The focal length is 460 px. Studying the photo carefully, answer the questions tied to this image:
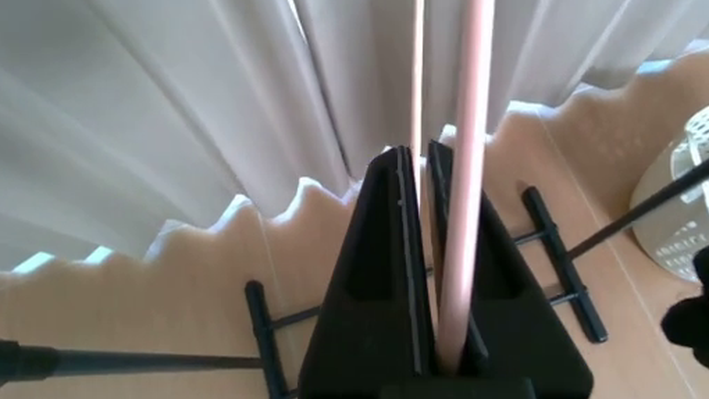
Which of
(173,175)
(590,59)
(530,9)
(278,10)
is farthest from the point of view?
(590,59)

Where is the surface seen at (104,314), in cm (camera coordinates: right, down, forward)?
(-63.5, 29.4, 120.7)

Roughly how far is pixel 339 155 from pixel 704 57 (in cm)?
117.7

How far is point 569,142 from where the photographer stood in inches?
48.97

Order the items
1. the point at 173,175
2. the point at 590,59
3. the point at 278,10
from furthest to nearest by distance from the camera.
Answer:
the point at 590,59 > the point at 173,175 > the point at 278,10

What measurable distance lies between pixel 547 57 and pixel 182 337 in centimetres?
113.2

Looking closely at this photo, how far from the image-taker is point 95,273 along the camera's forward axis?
1254mm

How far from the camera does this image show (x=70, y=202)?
93.3cm

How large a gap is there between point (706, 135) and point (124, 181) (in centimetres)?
131.0

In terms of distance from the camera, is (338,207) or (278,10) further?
(338,207)

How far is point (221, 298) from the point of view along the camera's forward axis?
119.2 centimetres

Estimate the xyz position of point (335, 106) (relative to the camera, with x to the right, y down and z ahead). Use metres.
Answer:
(-0.034, -0.172, 0.837)

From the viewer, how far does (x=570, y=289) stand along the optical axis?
1.089 m

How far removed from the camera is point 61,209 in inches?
36.93

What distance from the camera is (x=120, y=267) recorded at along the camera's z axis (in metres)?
1.251

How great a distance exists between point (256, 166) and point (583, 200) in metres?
0.845

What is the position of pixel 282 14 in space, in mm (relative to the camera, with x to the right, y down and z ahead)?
(-93, -242, 593)

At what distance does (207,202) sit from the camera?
1127 mm

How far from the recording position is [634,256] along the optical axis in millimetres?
1118

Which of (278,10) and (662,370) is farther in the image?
(662,370)

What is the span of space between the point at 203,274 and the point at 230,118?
0.552m

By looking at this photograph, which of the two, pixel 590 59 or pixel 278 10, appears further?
pixel 590 59

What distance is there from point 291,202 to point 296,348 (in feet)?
1.213
